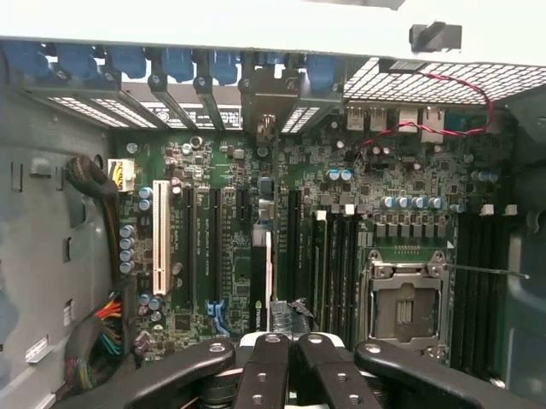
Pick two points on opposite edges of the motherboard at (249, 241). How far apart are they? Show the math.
Real span ≈ 27.1 cm
Endpoints: (120, 241), (456, 241)
Span in the image = 456 − 120 = 336 px
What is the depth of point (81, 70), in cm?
14.0
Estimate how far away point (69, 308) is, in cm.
20.3
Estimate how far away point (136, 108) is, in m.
0.186
